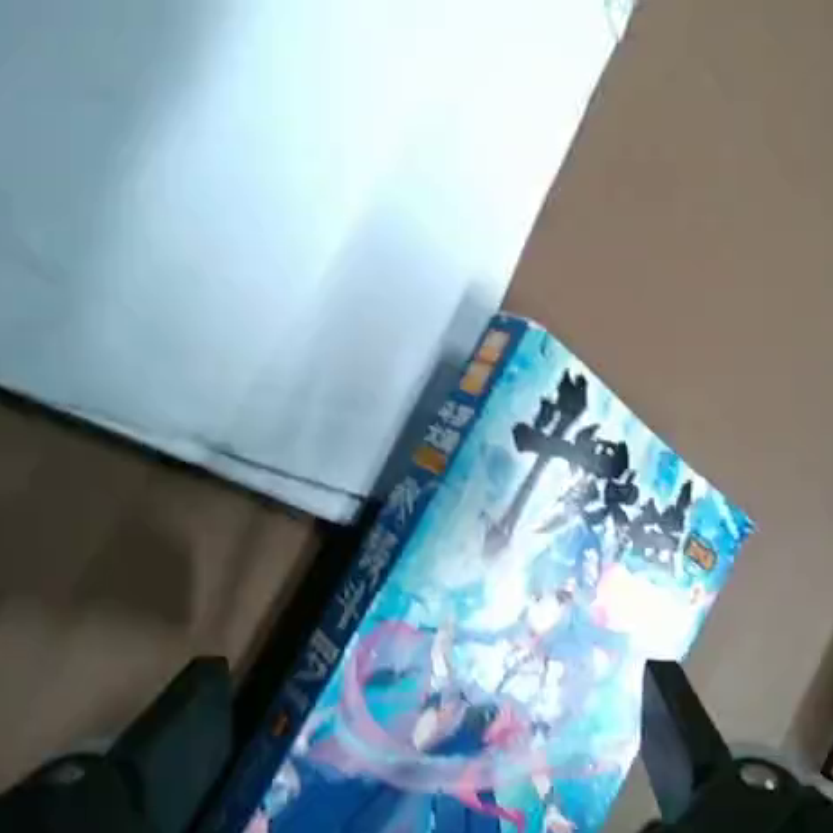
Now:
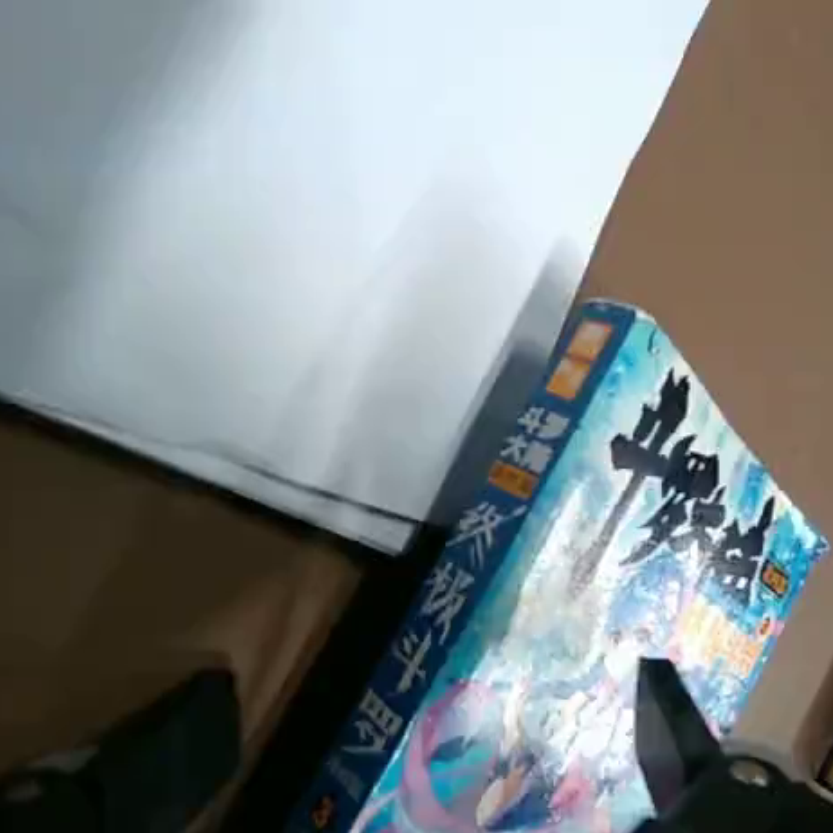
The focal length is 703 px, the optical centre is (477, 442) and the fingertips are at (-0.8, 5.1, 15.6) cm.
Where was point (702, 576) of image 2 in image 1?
[621, 547]
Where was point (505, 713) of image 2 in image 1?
[432, 652]
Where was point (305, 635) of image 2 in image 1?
[275, 588]
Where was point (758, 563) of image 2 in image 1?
[680, 539]
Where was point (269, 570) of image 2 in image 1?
[239, 535]
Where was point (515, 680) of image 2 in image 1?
[440, 625]
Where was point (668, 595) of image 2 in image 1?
[586, 562]
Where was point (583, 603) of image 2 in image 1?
[500, 564]
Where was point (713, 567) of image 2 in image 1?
[631, 539]
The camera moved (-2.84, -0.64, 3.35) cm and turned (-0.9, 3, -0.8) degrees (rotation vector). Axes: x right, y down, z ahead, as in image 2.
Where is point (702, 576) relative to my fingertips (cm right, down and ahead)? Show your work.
Same point in image 1: (621, 547)
Lens distortion: small
Without the rotation = (621, 547) rotated by (0.9, -3, 0.8) degrees = (581, 537)
Parallax in x = 581 - 702 = -121 px
Pixels from centre = 581 - 477 = 104 px
Depth = (focal length × move right - pixels from centre × move ahead) / parallax = (703 × (-2.84) - 104 × 3.35) / (-121) = (-1996.52 - 348.4) / (-121) = -2344.92 / (-121) = 19.4 cm
Right of the camera = (x - centre x) × depth / focal length = (702 - 477) × 19.4 / 703 = 6.2 cm
Down from the camera = (y - centre y) × depth / focal length = (576 - 442) × 19.4 / 703 = 3.7 cm
From the fingertips = (right, down, depth) - fingertips = (6.2, 3.7, 19.4) - (-0.8, 5.1, 15.6) = (7.0, -1.4, 3.8) cm
Between the fingers? no
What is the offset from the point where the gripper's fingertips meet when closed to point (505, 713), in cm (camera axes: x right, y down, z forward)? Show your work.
Same point in image 1: (432, 652)
Lens distortion: small
Without the rotation = (432, 652) rotated by (0.9, -3, 0.8) degrees = (392, 640)
Parallax in x = 392 - 505 = -113 px
Pixels from centre = 392 - 477 = -85 px
Depth = (focal length × move right - pixels from centre × move ahead) / parallax = (703 × (-2.84) - (-85) × 3.35) / (-113) = (-1996.52 - (-284.75)) / (-113) = -1711.77 / (-113) = 15.1 cm
Right of the camera = (x - centre x) × depth / focal length = (505 - 477) × 15.1 / 703 = 0.6 cm
Down from the camera = (y - centre y) × depth / focal length = (713 - 442) × 15.1 / 703 = 5.8 cm
From the fingertips = (right, down, depth) - fingertips = (0.6, 5.8, 15.1) - (-0.8, 5.1, 15.6) = (1.4, 0.7, -0.5) cm
Between the fingers? yes
